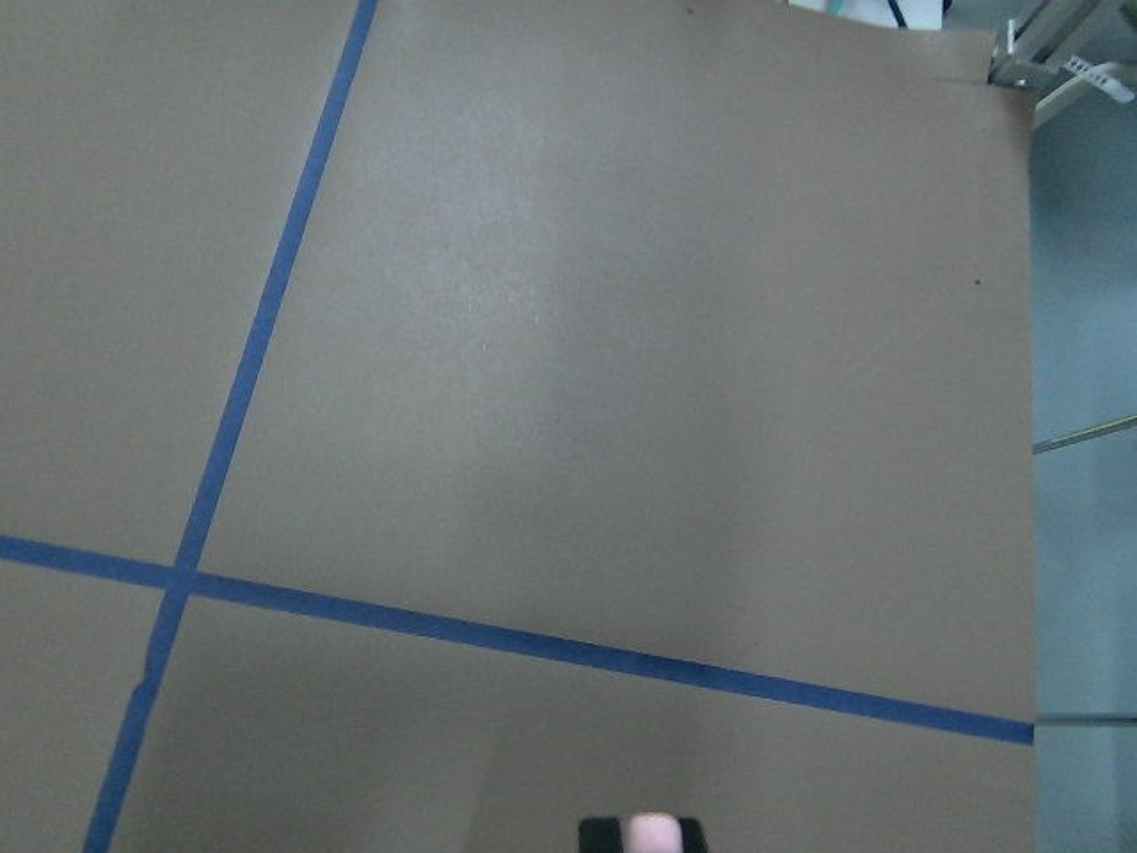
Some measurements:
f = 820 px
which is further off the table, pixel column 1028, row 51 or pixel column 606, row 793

pixel column 1028, row 51

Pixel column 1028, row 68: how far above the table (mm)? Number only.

22

